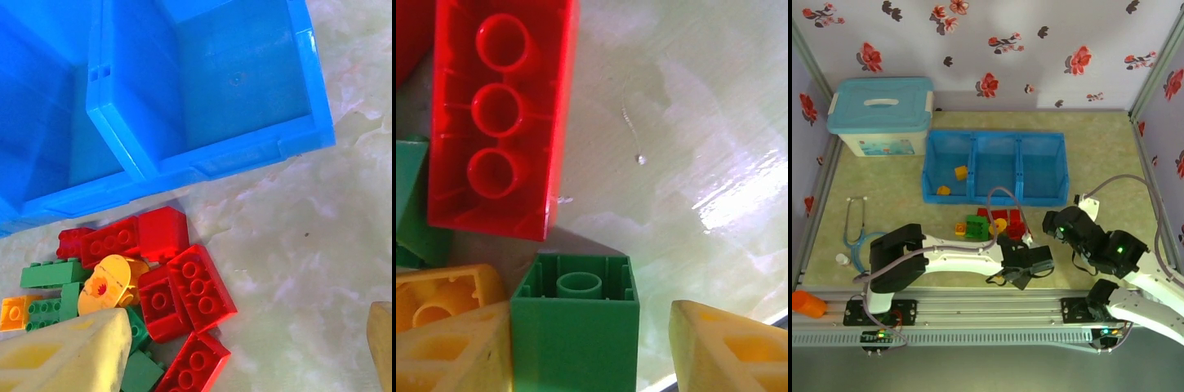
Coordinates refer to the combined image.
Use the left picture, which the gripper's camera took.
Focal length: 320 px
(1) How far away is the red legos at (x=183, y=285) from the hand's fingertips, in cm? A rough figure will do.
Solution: Approximately 18 cm.
